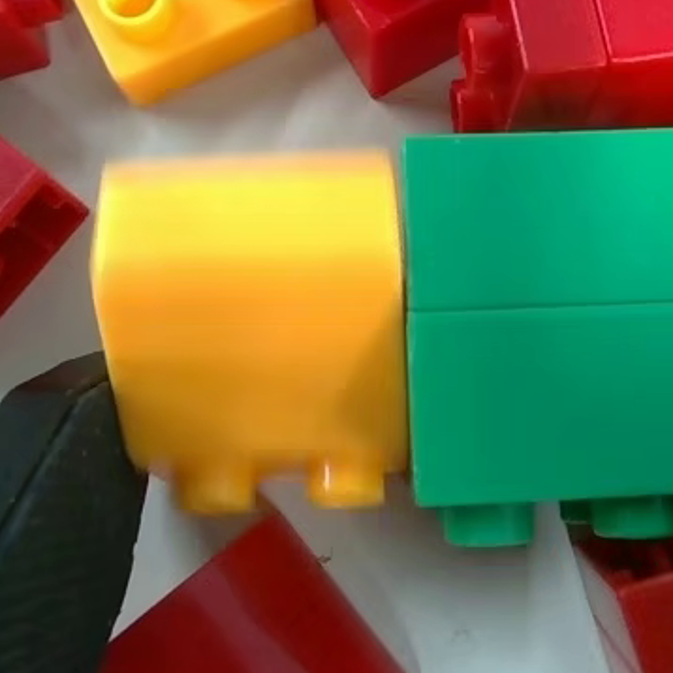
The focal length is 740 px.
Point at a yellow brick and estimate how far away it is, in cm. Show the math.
Position in the image: (252, 322)
Opposite edges: (241, 158), (257, 485)
Size in pixels = sqrt((257 - 241)**2 + (485 - 158)**2) = 327 px
Physical size ~ 3.6 cm
Distance from the camera = focal length * physical size / size in pixels = 740 * 3.6 / 327 = 8.1 cm
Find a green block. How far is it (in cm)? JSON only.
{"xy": [568, 343], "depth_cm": 7.8}
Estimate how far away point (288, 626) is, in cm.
8.2
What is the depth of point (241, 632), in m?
0.08
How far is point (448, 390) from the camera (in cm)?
7.7
